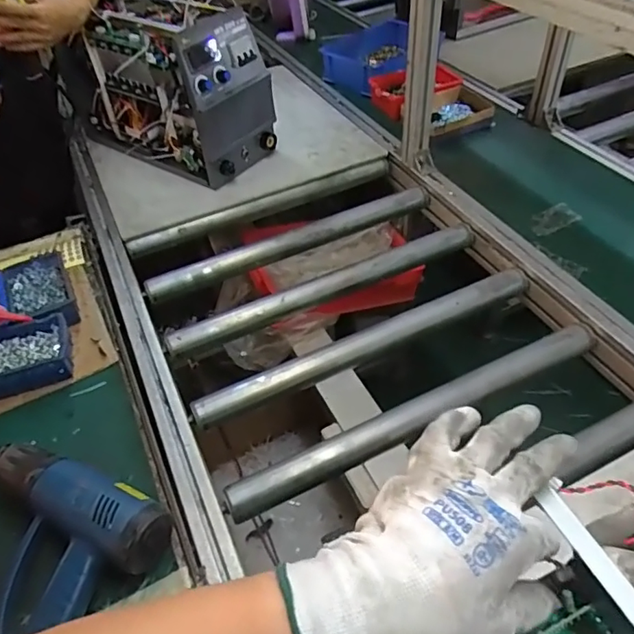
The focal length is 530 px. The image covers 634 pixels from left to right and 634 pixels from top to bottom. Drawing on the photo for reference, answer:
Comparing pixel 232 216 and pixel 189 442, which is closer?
pixel 189 442

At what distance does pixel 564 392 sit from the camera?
164.4 cm

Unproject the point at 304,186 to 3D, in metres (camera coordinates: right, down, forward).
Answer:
(-0.027, -0.292, 1.184)

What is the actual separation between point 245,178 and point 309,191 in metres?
0.148

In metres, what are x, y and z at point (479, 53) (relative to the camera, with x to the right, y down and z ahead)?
(0.536, -0.868, 1.746)

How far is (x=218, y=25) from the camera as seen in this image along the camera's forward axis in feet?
3.428

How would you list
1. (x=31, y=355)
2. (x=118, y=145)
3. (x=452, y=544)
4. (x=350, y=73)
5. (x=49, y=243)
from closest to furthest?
(x=452, y=544) → (x=31, y=355) → (x=49, y=243) → (x=118, y=145) → (x=350, y=73)

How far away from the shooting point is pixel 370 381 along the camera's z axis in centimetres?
146.9

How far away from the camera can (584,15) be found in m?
0.693

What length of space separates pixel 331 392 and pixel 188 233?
44.9cm

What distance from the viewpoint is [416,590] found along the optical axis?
24.8cm

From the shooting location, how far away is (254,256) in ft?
3.428

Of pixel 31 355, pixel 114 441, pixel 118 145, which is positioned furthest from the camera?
pixel 118 145

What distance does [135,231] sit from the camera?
1091mm

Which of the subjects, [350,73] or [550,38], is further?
[350,73]

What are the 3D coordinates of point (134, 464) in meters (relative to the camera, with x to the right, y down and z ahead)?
(-0.232, 0.188, 0.675)

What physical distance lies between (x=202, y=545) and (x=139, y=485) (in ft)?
0.361

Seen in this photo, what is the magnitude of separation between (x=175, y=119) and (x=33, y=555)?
935 mm

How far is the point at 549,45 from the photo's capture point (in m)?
1.161

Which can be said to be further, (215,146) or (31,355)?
(215,146)

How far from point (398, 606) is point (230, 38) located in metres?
1.090

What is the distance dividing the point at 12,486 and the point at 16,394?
180 millimetres

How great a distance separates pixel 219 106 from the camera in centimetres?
108.0
